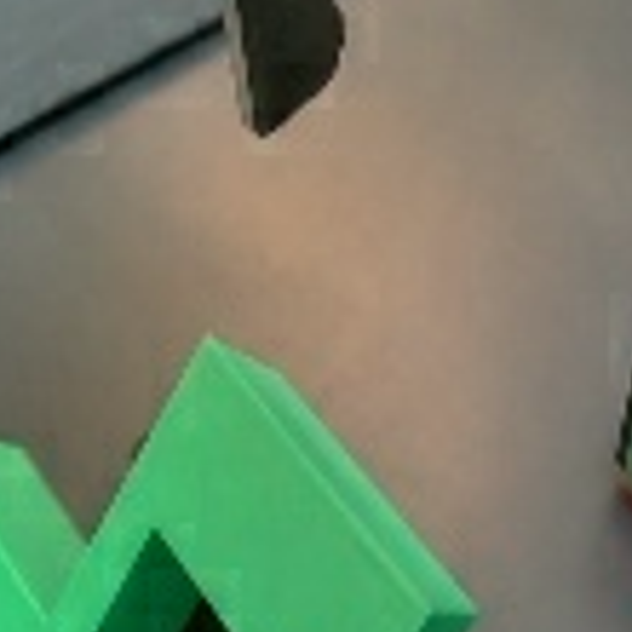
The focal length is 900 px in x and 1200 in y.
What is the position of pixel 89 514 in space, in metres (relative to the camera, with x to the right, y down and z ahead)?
(-0.065, 0.044, 0.265)

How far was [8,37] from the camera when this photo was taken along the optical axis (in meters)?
0.343

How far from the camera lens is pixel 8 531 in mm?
198

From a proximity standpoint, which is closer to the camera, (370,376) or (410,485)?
(410,485)

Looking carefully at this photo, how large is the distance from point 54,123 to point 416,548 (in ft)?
0.769

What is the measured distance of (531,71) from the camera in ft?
1.284

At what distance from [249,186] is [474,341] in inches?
3.78

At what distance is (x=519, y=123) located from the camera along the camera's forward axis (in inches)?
14.66

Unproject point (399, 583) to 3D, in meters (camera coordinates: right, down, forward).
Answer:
(0.014, 0.034, 0.150)

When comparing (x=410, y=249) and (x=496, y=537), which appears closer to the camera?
(x=496, y=537)

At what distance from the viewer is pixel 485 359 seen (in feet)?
0.995

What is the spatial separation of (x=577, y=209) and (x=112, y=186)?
17.5cm

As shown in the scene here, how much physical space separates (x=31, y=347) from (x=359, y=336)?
10.5 cm

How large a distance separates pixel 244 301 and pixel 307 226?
3.6cm

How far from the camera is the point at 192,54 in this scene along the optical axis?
38.2cm

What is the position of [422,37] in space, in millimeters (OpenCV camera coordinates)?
(47, -91, 400)

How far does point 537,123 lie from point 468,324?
0.096 m

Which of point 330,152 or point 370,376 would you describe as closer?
point 370,376

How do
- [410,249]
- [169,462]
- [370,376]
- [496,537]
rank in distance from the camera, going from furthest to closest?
[410,249], [370,376], [496,537], [169,462]

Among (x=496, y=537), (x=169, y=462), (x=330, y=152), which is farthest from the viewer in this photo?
(x=330, y=152)

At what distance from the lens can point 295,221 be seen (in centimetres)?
33.4

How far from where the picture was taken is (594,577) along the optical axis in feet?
0.850

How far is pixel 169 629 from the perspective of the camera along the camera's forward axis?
19.8 cm
